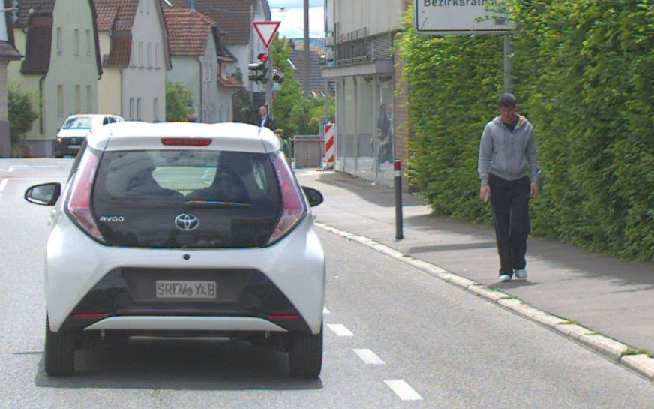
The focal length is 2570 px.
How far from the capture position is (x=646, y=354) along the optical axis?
16.2m

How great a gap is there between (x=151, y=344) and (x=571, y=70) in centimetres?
1301

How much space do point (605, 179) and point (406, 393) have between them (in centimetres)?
1163

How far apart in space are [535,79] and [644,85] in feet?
12.7

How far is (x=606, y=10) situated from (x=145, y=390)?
11246 mm

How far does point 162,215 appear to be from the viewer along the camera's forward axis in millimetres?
14090

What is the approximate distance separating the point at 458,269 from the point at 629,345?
28.2 feet

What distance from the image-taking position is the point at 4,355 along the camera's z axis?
16.4 metres

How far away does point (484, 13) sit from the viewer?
30.3m

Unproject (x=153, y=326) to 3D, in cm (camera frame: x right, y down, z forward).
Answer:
(-94, 66, 1398)

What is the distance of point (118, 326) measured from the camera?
14020 mm

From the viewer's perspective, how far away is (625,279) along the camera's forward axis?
22767 millimetres

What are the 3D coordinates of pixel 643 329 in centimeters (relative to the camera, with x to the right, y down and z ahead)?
(220, 86, 1800)

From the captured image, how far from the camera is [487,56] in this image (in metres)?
32.6

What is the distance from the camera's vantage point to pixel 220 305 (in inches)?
551

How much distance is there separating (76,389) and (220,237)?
1.21 metres

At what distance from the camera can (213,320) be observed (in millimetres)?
14023

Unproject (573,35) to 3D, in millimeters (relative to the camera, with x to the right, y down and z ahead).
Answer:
(2426, -1648, 25353)
